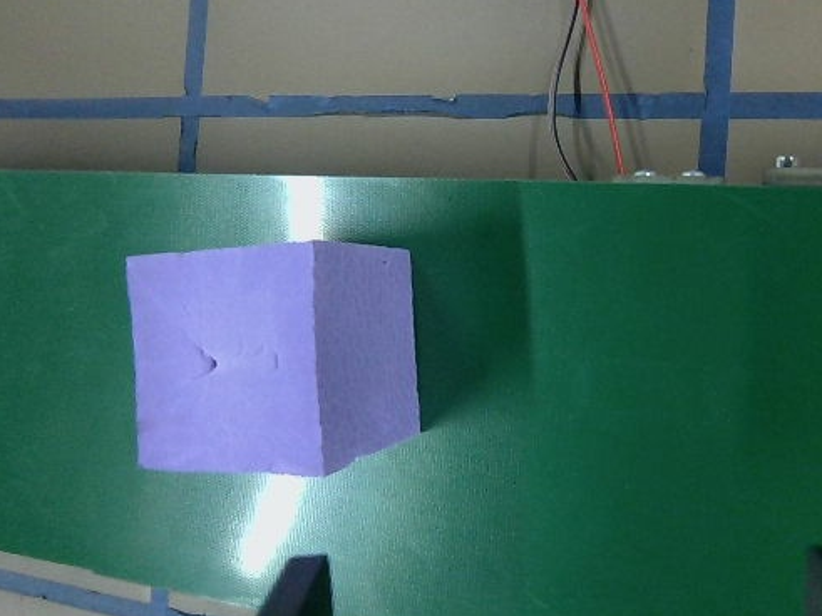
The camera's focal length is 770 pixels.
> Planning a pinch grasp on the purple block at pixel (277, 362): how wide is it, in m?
0.080 metres
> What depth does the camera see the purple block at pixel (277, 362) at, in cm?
20.1 centimetres
